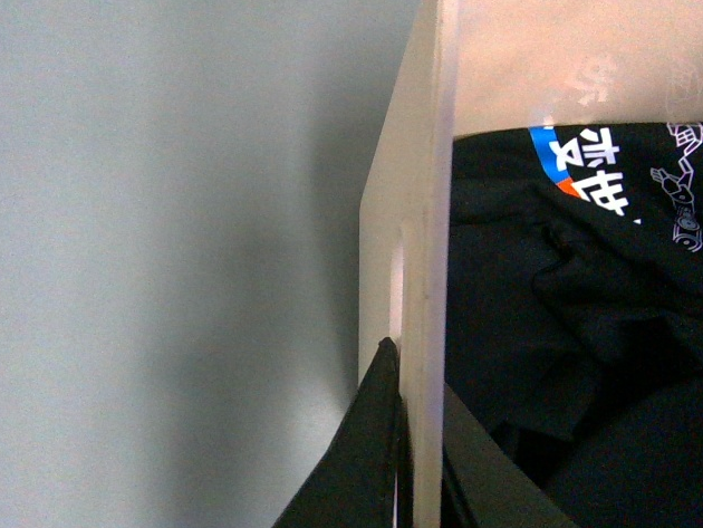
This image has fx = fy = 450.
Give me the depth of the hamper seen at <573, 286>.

In this image, the depth of the hamper seen at <573, 286> is roughly 0.259 m.

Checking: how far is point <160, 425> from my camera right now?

The camera is separated from point <160, 425> by 0.272 m.

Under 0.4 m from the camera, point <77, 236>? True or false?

true

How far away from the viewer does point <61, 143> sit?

The estimated depth of point <61, 143> from the camera is 0.281 m.

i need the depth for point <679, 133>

Point <679, 133> lies at roughly 0.249 m from the camera.

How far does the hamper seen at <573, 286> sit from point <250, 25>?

A string stretched from point <250, 25> to the hamper seen at <573, 286> would measure 0.265 m.

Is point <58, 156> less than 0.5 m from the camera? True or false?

true

